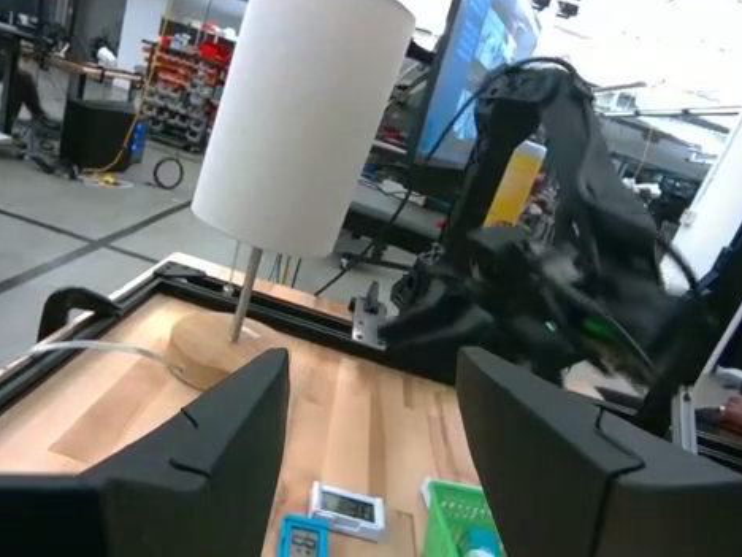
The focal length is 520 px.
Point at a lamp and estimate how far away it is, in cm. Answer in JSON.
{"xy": [324, 35], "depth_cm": 34.6}
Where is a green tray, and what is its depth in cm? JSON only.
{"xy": [458, 507], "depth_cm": 41.8}
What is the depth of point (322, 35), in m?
0.346
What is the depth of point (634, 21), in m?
4.233
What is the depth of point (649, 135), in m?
4.295
